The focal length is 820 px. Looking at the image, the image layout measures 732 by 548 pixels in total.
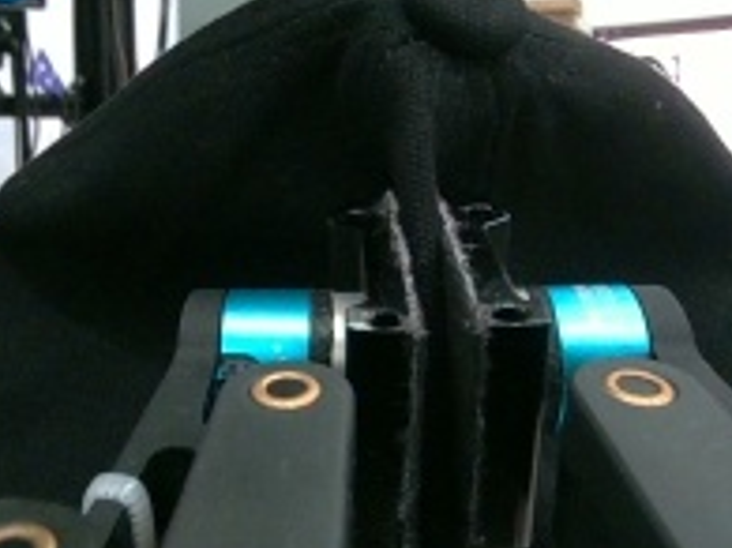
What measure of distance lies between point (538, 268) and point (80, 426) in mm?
82

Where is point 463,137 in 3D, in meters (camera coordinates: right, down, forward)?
(0.015, -0.022, 0.129)

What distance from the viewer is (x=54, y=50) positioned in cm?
169.9

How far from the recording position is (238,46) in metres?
0.13

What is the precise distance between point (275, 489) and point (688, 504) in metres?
0.03

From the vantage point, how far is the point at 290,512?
5.8cm

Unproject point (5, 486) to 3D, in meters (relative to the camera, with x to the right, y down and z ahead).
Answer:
(-0.060, 0.035, 0.134)

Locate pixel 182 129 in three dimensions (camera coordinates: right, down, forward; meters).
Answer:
(-0.029, -0.023, 0.127)

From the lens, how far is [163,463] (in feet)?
0.23

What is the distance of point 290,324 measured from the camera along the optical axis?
89mm

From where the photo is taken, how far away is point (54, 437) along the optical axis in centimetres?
13.4

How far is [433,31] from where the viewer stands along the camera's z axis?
124 mm

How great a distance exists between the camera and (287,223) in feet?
0.45

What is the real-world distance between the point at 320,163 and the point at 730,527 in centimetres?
9.0

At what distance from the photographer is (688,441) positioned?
66mm
